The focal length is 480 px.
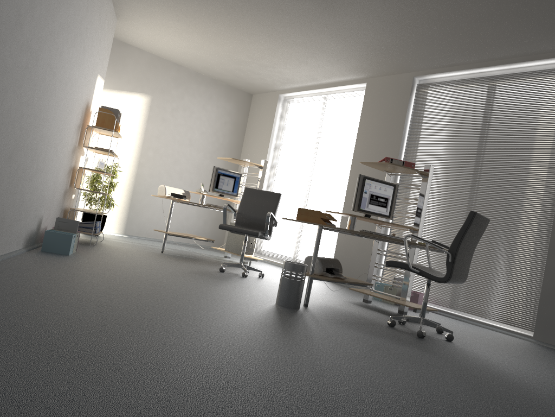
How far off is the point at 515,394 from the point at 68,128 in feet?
15.1

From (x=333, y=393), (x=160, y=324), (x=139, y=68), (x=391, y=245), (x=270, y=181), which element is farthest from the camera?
(x=270, y=181)

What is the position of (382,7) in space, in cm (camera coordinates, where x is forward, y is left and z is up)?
(483, -106, 201)

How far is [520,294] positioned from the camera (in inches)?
196

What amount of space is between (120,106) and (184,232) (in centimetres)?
237

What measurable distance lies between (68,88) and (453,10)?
3797 millimetres

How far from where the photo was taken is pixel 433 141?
6065 mm

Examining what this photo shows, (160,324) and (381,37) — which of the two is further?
(381,37)

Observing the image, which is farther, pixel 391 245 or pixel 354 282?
pixel 391 245

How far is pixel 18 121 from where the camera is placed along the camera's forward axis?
344 centimetres

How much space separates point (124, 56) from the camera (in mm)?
7524

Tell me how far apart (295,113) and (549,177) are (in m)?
4.45

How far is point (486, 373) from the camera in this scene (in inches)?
117

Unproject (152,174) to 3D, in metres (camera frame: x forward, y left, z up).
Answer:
(8.01, 2.08, 0.57)

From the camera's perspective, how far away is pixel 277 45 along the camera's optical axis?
6385 millimetres

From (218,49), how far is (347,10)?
99.7 inches

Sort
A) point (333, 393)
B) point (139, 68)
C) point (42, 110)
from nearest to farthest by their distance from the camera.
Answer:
point (333, 393) → point (42, 110) → point (139, 68)

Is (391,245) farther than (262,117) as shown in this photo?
No

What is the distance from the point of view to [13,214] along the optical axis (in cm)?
375

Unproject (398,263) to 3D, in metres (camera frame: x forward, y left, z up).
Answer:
(3.98, -1.00, -0.45)

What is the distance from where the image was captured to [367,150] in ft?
22.2

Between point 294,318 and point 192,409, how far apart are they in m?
2.01

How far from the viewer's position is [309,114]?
8.11m
